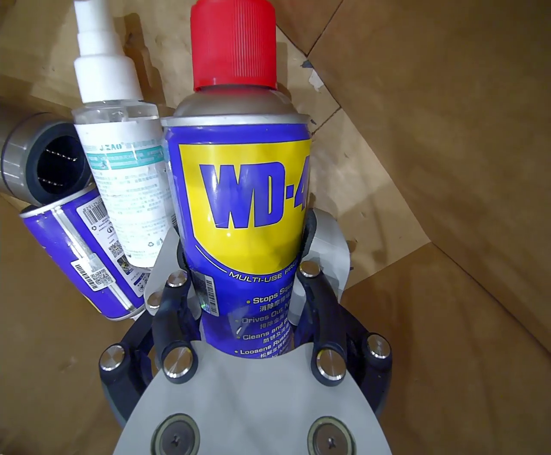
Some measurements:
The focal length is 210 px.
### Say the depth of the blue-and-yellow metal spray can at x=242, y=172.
6.5 centimeters

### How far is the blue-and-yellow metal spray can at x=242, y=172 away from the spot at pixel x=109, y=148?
6.9 centimeters

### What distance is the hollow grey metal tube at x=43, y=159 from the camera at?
10.7 centimeters

